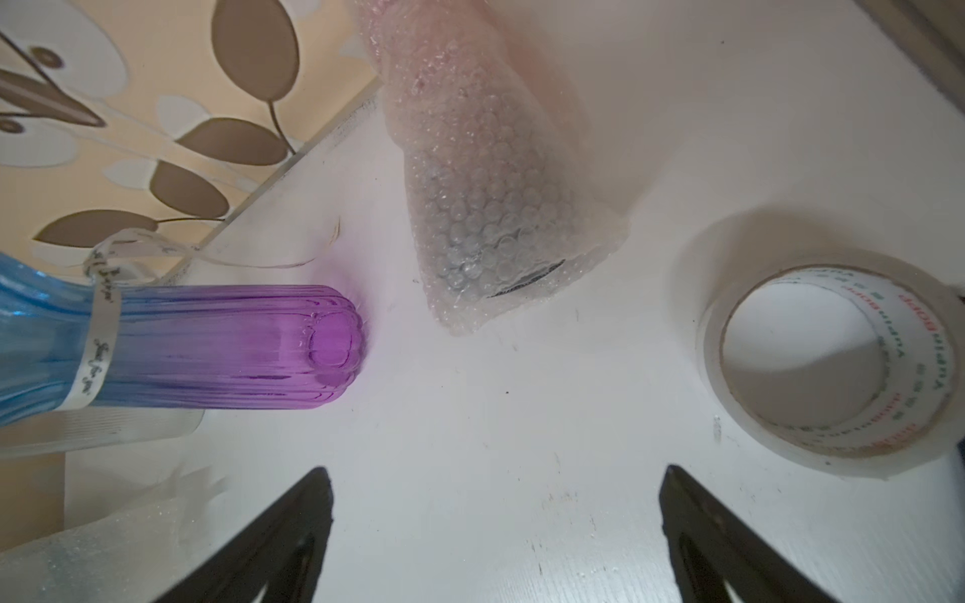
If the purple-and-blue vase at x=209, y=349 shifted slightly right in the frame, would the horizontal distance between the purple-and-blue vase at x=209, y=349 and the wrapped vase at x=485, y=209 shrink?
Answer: yes
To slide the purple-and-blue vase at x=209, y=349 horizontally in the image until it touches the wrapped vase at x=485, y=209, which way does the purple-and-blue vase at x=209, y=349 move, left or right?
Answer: right
